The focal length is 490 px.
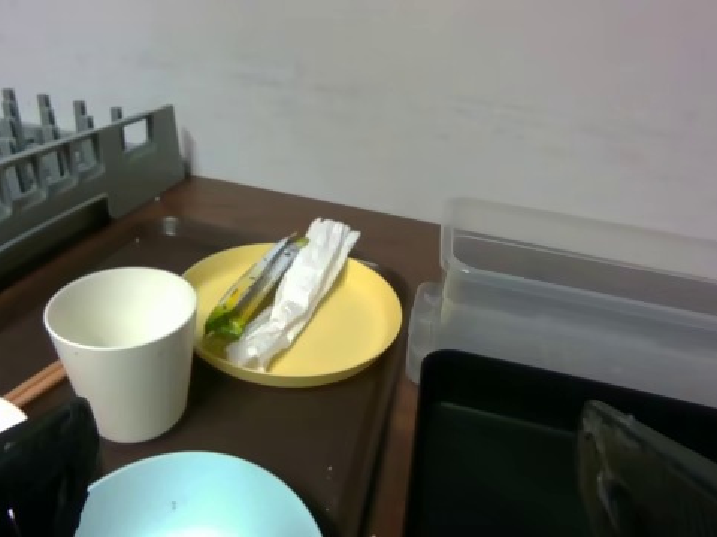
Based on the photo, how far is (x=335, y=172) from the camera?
1.991 ft

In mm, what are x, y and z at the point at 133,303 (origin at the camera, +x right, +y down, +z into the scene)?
(-136, 21, 285)

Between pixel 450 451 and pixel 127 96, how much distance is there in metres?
0.59

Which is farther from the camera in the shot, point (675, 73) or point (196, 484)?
point (675, 73)

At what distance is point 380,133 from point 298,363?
0.33 metres

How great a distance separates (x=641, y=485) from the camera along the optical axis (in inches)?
3.09

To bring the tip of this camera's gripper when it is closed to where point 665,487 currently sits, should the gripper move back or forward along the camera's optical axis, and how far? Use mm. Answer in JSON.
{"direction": "back", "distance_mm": 22}

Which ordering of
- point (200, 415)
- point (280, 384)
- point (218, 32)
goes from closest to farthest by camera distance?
point (200, 415) < point (280, 384) < point (218, 32)

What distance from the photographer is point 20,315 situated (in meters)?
0.36

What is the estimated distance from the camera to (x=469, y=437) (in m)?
0.32

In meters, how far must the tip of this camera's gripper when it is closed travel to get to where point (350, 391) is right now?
0.25

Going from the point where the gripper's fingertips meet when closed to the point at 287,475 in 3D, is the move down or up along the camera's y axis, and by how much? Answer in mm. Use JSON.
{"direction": "down", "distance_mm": 85}

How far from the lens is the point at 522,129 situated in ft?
1.78

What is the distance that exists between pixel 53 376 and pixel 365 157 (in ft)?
1.34

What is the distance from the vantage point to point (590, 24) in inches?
19.24

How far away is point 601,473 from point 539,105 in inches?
20.10

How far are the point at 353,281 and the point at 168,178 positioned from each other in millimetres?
310

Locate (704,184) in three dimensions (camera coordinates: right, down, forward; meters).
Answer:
(0.366, -0.090, 0.533)

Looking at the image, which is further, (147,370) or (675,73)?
(675,73)

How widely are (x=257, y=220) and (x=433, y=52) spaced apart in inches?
10.53

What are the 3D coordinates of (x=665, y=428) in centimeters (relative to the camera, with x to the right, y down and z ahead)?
(19.7, 10.3, 32.2)

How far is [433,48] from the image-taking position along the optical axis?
20.62 inches

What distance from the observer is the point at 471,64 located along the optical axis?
52.4 centimetres

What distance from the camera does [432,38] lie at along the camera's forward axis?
20.44 inches

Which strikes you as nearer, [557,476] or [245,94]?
[557,476]

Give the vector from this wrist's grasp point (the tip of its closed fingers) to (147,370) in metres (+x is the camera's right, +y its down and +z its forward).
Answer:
(-0.104, 0.019, 0.151)

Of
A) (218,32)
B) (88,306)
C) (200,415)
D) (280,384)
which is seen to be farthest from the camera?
(218,32)
